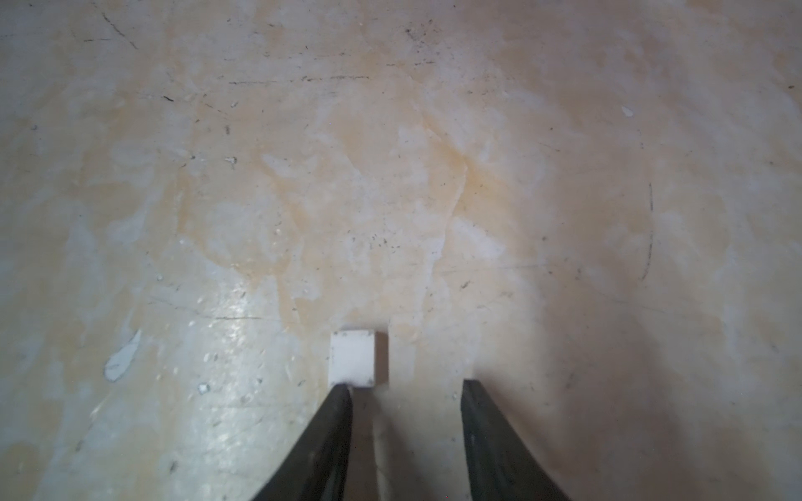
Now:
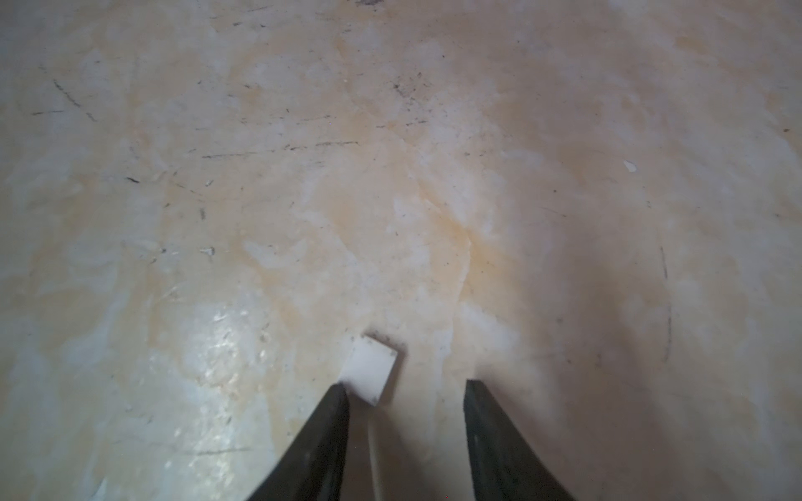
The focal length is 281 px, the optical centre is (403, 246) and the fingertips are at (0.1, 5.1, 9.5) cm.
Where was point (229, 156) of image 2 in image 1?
[252, 83]
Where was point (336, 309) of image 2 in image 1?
[341, 214]
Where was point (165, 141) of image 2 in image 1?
[197, 68]
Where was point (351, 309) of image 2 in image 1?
[354, 215]
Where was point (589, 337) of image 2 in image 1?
[571, 254]
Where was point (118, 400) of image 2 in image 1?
[151, 271]
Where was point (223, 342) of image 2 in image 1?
[241, 233]
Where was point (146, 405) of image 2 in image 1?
[175, 276]
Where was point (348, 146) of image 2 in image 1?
[360, 80]
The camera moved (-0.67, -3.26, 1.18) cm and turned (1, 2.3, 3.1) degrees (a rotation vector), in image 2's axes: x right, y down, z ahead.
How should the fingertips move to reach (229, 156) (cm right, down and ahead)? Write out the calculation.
Match in image 1: (252, 83)
Lens distortion: small, but non-square pixels can throw off triangulation
Estimated depth: about 13.3 cm
Right of the camera: about -8.3 cm
Down from the camera: about -4.0 cm
From the fingertips = (right, down, depth) - fingertips = (-8.3, -4.0, 13.3) - (0.1, 5.1, 9.5) = (-8.4, -9.1, 3.8) cm
If I closed now, would that point be between the fingertips? no
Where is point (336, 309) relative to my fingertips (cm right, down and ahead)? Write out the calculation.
Match in image 1: (341, 214)
Lens distortion: small, but non-square pixels can throw off triangulation
Estimated depth: about 11.1 cm
Right of the camera: about -2.6 cm
Down from the camera: about 2.3 cm
From the fingertips = (right, down, depth) - fingertips = (-2.6, 2.3, 11.1) - (0.1, 5.1, 9.5) = (-2.7, -2.8, 1.6) cm
If I closed now, would that point be between the fingertips? no
